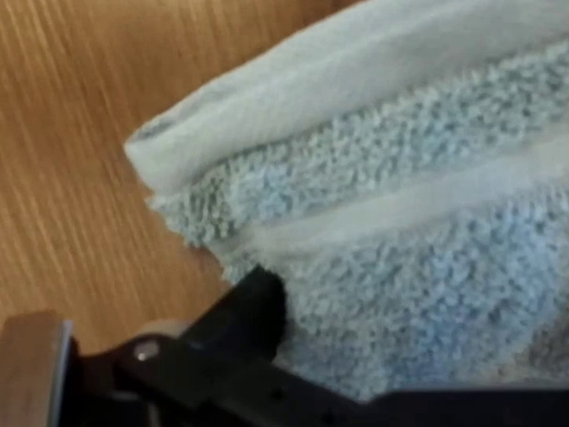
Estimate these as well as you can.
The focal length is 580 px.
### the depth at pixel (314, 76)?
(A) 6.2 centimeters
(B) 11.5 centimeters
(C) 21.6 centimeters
B

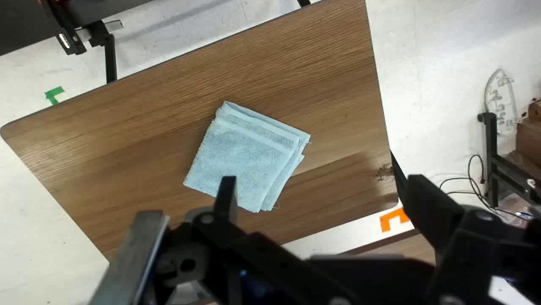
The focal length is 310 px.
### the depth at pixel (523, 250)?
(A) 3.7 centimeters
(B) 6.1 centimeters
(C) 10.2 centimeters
C

